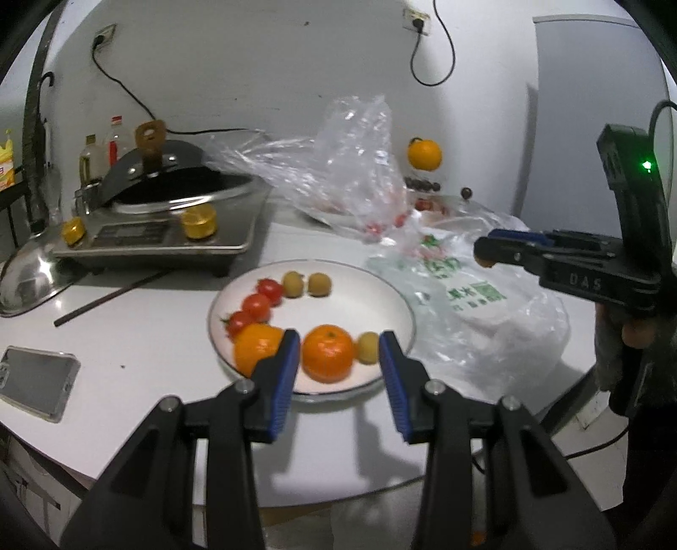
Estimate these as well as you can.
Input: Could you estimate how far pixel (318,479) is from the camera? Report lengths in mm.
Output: 119 millimetres
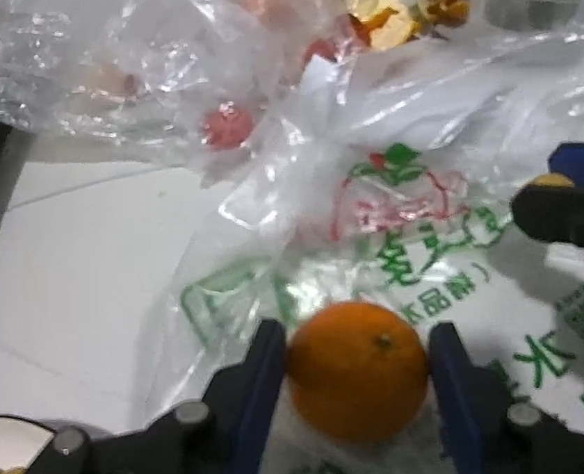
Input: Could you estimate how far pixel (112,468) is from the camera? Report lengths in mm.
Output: 68 millimetres
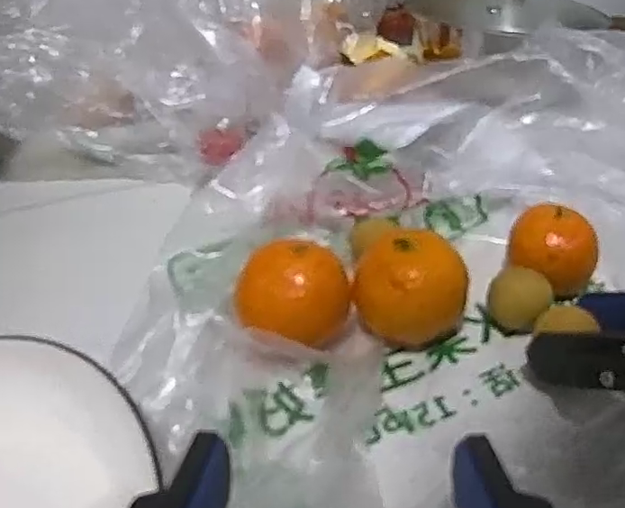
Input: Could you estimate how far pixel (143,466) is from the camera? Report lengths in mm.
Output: 147 millimetres
